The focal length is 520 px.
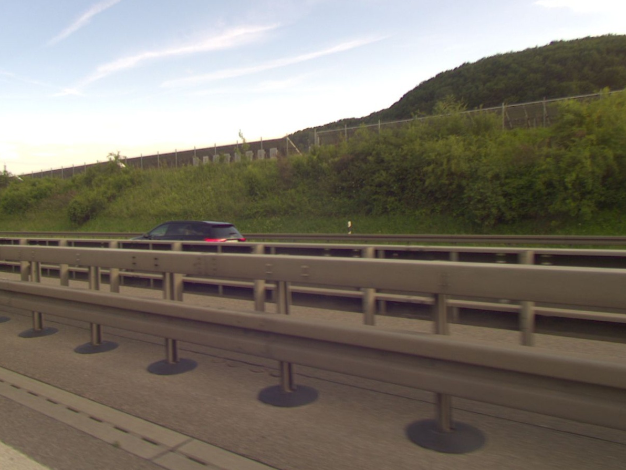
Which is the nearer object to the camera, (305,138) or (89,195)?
(305,138)

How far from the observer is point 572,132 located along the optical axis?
25.8m

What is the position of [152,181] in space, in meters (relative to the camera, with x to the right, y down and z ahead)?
(-14.82, -4.79, 46.75)

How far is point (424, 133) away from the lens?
30.3m

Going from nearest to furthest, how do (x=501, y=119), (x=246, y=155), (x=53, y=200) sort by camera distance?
(x=501, y=119)
(x=246, y=155)
(x=53, y=200)

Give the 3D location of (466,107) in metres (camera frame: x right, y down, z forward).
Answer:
(8.71, -7.22, 31.93)

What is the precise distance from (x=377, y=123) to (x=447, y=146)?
9.27 m

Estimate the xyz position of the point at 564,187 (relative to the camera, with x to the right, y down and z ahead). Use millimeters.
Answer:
(10376, -1971, 23787)

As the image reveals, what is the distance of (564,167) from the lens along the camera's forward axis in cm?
2363

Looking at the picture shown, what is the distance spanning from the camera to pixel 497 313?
4.70 m

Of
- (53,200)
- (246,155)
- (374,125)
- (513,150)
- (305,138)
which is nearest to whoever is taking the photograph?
(513,150)

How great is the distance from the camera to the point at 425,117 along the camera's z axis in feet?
101

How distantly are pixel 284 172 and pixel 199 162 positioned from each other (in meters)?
12.7

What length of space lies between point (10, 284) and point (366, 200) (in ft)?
68.2

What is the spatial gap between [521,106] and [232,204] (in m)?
19.0

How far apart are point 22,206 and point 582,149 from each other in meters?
50.7

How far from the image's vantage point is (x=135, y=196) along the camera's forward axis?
44685 mm

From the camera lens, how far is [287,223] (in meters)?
32.3

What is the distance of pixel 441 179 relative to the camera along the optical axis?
2676cm

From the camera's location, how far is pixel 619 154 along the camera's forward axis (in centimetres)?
2322

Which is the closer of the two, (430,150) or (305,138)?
(430,150)

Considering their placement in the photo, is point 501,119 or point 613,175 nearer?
point 613,175

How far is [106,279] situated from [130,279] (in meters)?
0.49
